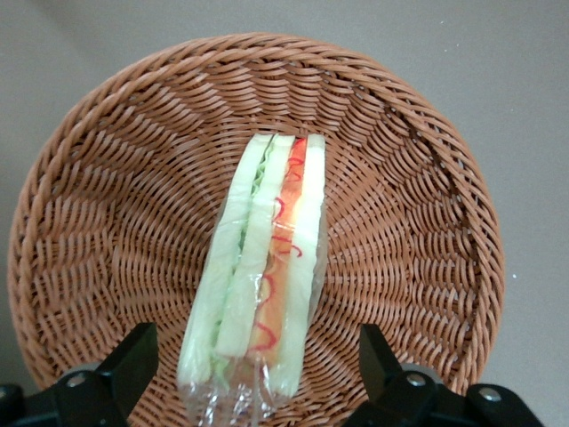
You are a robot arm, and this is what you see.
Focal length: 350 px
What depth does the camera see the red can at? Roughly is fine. No red can in view, so I can't say.
Tell me the distance from the camera to the sandwich. Roughly is fine. It's 154 millimeters away.
